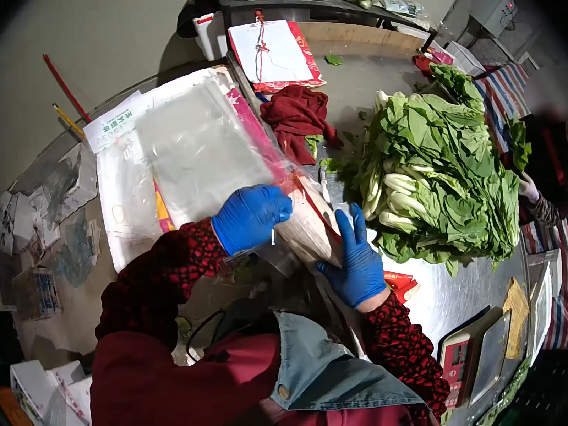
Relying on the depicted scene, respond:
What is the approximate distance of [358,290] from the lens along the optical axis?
285mm

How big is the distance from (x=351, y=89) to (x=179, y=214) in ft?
2.133

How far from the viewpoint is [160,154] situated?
492mm

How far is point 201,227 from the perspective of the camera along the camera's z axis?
11.04 inches

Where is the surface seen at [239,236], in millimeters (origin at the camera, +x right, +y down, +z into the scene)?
(-58, 31, 282)

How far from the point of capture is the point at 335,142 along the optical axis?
56.0 cm

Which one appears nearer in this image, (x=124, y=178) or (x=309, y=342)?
(x=309, y=342)

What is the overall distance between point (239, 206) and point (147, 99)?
59.5 cm

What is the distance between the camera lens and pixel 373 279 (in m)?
0.288

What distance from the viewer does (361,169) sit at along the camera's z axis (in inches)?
20.73

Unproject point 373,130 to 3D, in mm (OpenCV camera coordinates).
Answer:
(208, -193, 452)

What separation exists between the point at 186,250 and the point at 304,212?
0.611ft

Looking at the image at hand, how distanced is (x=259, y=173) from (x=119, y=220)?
0.378m

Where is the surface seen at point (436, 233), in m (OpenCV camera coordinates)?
(0.365, 0.044, 0.427)

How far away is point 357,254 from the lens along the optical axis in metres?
0.300

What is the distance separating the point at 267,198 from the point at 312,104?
0.421 metres

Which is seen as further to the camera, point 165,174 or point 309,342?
point 165,174

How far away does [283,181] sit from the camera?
36.2cm

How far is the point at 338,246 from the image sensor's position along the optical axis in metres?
0.330

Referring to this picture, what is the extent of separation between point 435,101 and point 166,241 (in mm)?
694
